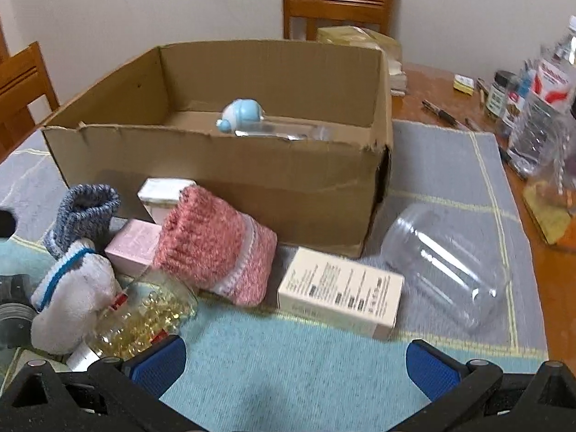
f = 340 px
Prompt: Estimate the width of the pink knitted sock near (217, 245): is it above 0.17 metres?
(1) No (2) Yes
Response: 1

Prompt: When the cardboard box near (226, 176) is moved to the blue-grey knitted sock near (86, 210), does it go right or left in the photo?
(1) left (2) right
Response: 1

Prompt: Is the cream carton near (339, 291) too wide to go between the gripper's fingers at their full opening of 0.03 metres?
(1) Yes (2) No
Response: 1

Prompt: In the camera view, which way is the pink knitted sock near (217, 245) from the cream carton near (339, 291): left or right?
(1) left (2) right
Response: 1

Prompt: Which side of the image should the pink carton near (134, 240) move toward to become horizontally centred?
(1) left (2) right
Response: 2

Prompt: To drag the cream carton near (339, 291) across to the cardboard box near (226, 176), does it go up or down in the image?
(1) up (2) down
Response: 1

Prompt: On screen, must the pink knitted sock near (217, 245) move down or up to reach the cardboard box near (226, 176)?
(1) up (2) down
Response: 1

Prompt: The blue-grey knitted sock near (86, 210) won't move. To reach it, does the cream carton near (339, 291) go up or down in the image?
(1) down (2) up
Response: 2

